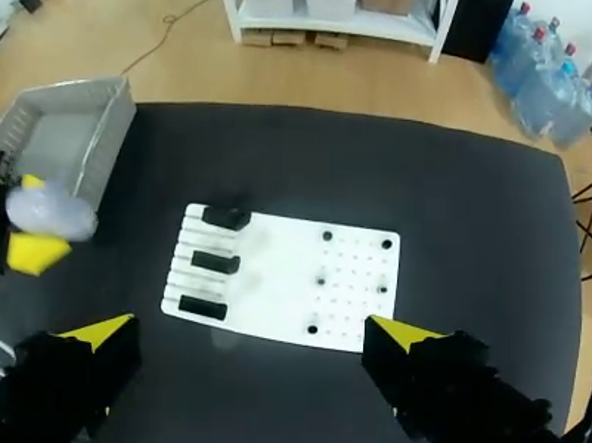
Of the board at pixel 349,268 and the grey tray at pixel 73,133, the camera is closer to the board.
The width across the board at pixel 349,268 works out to sixteen centimetres.
